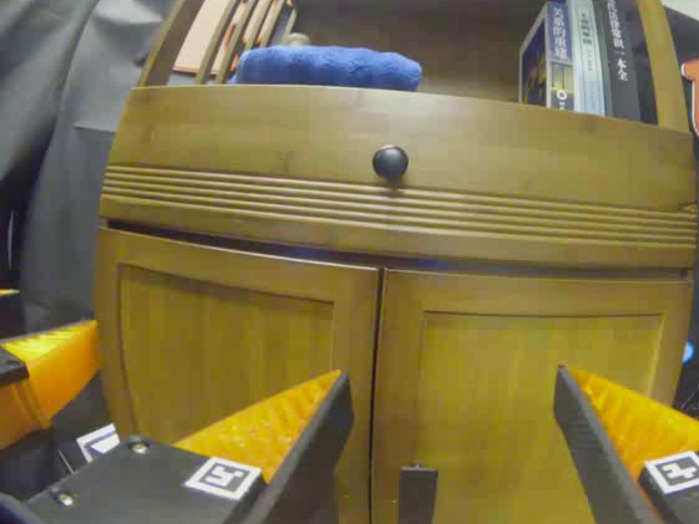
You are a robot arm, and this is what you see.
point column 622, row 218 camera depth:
246 millimetres.
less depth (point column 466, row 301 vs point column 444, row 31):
Point column 466, row 301.
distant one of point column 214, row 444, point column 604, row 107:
Point column 604, row 107.
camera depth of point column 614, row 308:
251 millimetres.
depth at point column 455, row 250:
266 millimetres.
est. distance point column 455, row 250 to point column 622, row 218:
134 millimetres.
